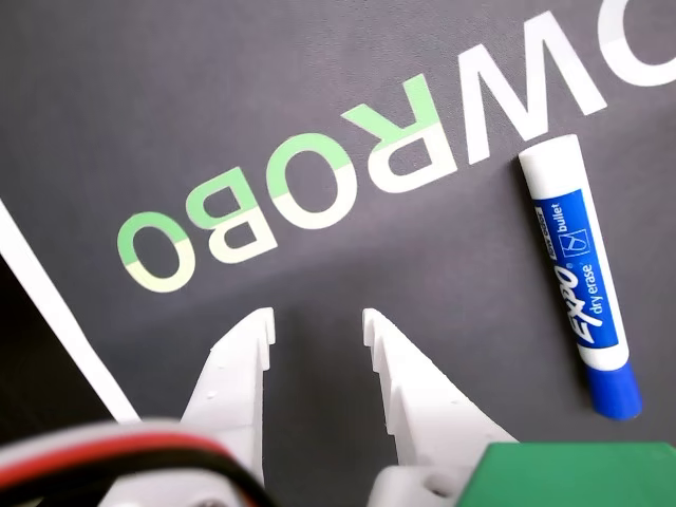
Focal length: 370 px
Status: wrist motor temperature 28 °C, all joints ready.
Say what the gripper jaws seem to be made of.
They seem to be made of plastic.
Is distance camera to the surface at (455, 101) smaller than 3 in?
no
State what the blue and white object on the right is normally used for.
Writing on whiteboards
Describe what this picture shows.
A white two-jawed gripper is held over a dark surface with large white and green letters, with a blue and white Expo dry erase marker lying on the right.
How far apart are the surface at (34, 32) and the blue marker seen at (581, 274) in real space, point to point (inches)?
It comes to 10.0 in.
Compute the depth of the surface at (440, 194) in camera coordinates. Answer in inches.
Somewhere near 6.0 in.
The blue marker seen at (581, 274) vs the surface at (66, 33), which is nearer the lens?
The nearer one is the blue marker seen at (581, 274).
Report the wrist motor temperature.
28 °C
